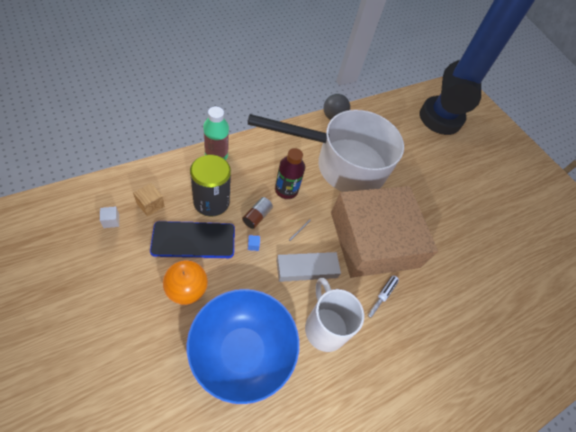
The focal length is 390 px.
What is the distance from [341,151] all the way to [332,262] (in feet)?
0.996

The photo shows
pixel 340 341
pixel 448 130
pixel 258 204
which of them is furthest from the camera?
pixel 448 130

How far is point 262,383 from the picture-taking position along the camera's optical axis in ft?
2.007

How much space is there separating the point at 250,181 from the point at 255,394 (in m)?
0.428

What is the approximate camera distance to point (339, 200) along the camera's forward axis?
30.18 inches

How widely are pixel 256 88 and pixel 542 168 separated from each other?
166.0 cm

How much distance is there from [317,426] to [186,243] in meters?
0.386

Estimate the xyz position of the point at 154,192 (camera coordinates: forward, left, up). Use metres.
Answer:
(0.743, 0.257, 0.046)

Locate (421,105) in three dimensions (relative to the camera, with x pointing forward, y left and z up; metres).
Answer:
(1.056, -0.365, 0.301)

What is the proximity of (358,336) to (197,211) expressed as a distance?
389mm

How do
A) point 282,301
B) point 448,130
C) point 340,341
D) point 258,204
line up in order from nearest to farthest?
point 340,341 < point 282,301 < point 258,204 < point 448,130

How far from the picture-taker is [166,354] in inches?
24.87

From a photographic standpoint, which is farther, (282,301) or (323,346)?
(282,301)

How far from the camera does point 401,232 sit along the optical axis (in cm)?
73.1

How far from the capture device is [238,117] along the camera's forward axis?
213.9 cm

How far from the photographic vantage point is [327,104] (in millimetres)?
932

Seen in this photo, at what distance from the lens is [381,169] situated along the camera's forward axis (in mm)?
785

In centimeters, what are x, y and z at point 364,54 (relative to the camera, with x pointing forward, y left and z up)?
(228.0, -45.4, 95.3)

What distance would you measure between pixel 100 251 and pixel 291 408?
0.432 metres

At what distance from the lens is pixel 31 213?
28.51 inches

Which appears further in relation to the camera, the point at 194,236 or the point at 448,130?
the point at 448,130

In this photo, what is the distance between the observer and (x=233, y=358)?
0.639m

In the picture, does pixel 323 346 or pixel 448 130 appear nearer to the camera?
pixel 323 346
